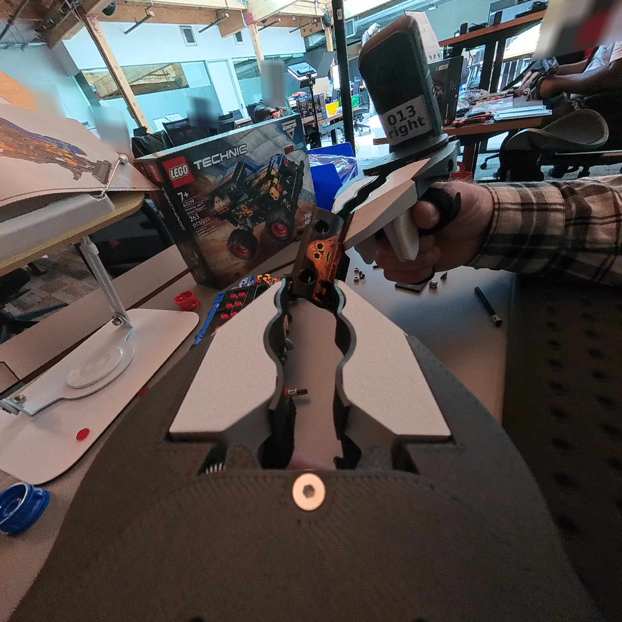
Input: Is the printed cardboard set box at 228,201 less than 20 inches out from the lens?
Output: yep
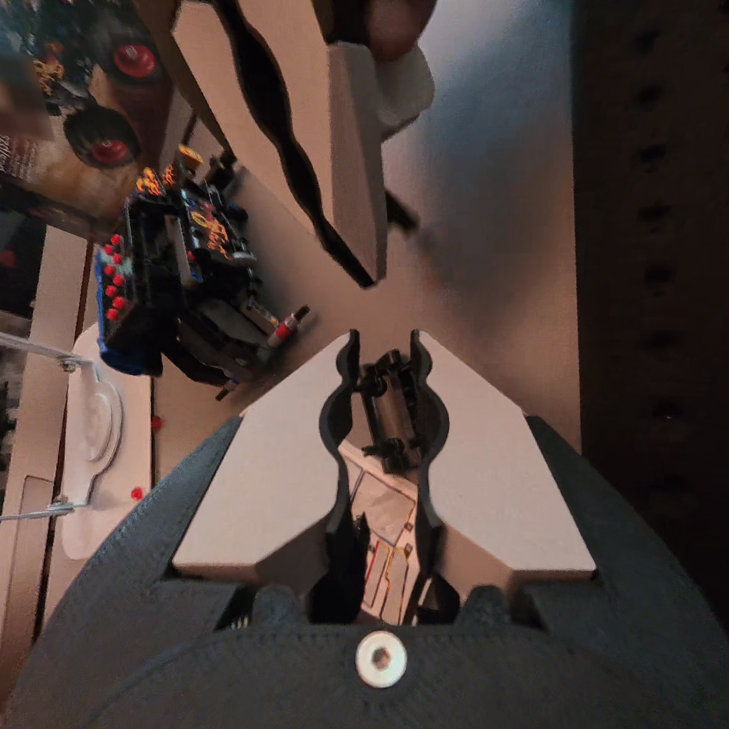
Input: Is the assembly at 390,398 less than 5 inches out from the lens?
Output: nope
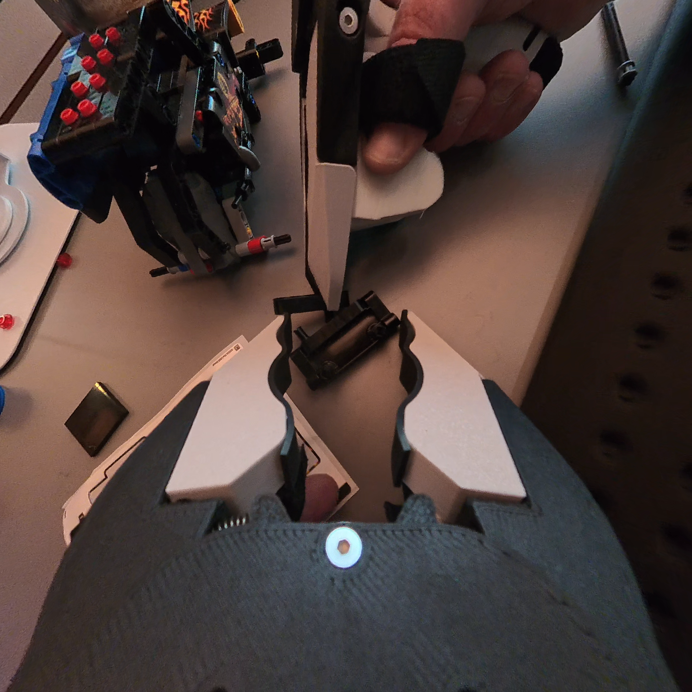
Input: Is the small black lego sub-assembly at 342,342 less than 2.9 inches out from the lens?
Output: nope
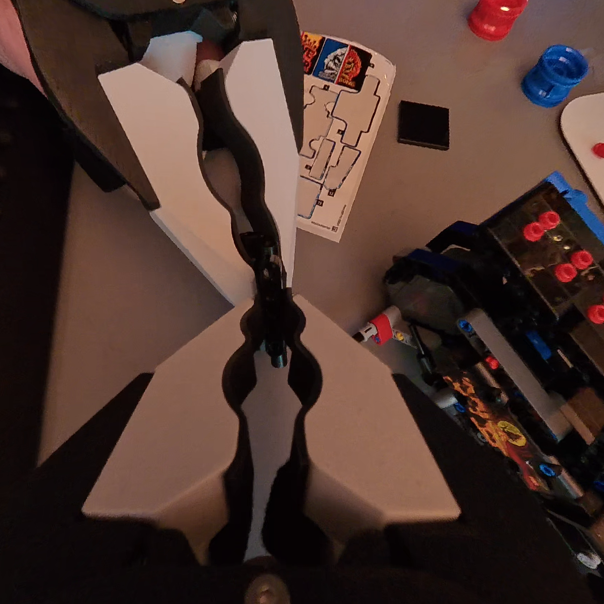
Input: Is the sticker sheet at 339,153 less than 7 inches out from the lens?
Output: nope
